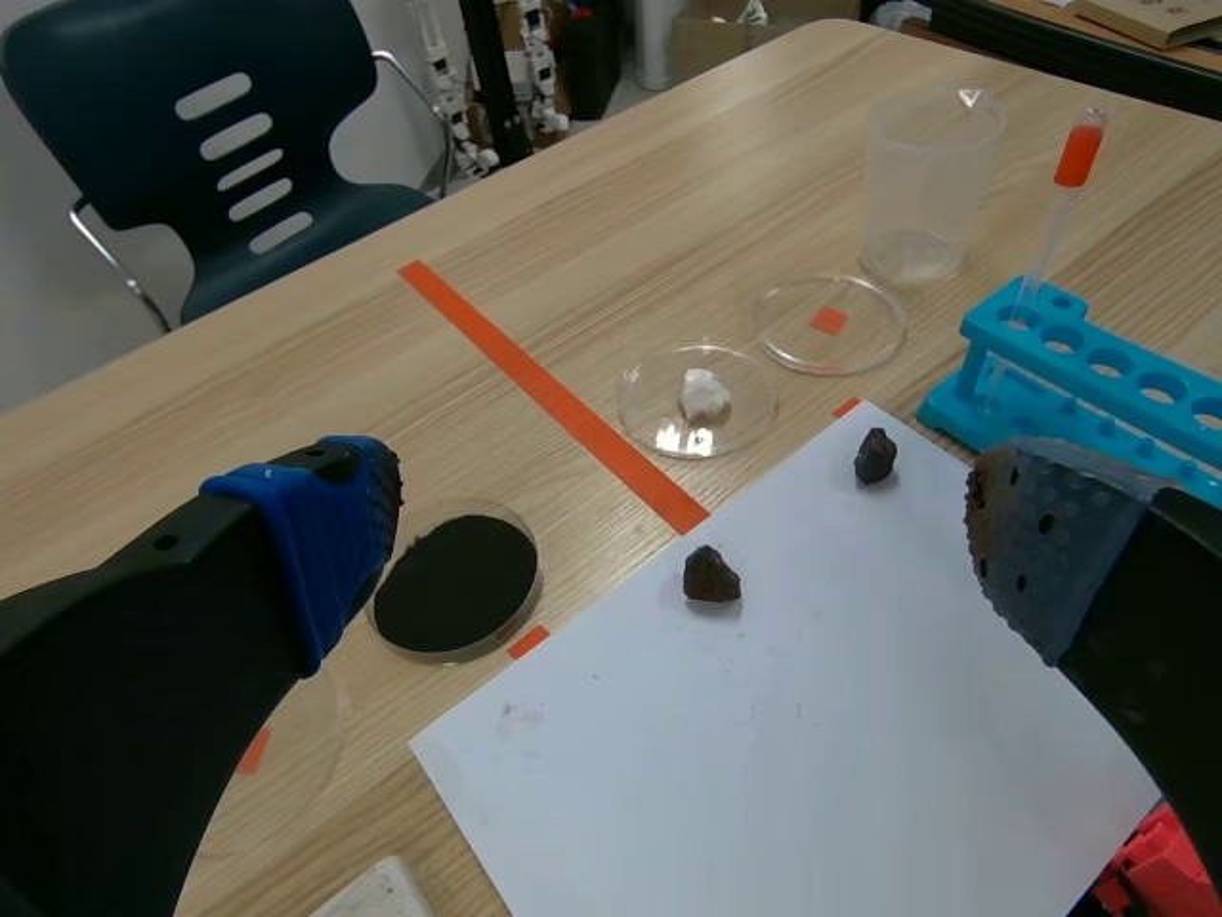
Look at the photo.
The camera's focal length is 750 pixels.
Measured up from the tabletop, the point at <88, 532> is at 0 mm.
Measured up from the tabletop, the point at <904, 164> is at 83 mm.
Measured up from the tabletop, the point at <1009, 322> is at 72 mm.
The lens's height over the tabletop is 313 mm.
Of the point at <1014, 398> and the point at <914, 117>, the point at <914, 117> is higher.
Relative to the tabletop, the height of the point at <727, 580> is 16 mm.
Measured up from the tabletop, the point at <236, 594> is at 245 mm.
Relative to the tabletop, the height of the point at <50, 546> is 0 mm.
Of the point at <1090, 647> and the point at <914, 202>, the point at <1090, 647> is higher.
